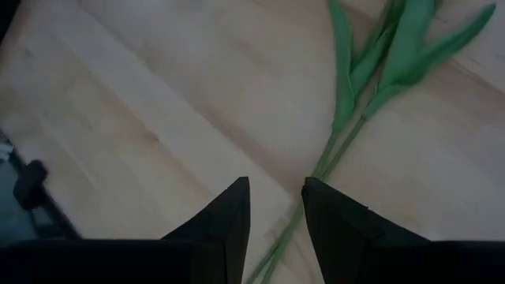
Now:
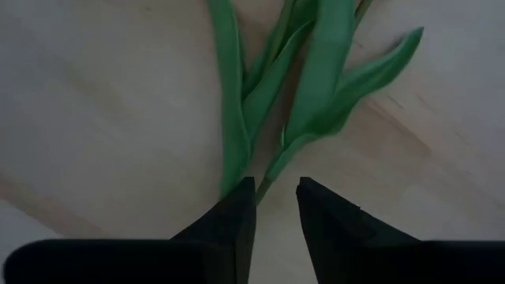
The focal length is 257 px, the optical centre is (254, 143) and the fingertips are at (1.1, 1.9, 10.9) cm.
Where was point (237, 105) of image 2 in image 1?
[346, 73]
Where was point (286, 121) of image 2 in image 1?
[379, 79]
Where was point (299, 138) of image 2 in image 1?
[387, 88]
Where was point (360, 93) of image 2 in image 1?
[439, 56]
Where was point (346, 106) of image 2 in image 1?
[425, 65]
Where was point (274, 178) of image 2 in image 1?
[369, 117]
